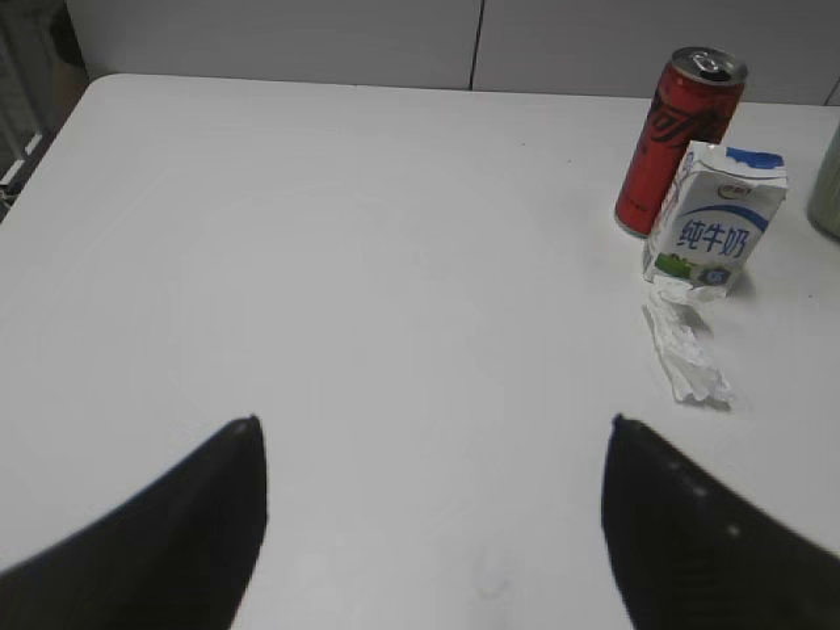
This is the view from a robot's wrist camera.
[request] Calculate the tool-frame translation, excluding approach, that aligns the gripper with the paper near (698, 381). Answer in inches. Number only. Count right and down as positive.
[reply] (7.0, 5.2)
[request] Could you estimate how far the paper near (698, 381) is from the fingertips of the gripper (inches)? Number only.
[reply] 13.8
